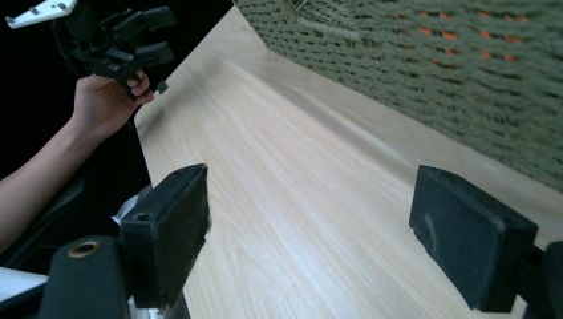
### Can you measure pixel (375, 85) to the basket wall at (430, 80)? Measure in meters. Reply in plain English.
The segment joining pixel (375, 85) and the basket wall at (430, 80) has a length of 0.063 m.

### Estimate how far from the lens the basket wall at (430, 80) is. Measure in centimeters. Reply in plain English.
The z-distance from the camera to the basket wall at (430, 80) is 16.5 cm.

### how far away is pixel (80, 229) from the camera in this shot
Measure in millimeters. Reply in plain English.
The distance from the camera to pixel (80, 229) is 490 mm.

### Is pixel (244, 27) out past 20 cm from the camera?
Yep

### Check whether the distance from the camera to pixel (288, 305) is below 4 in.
Nope

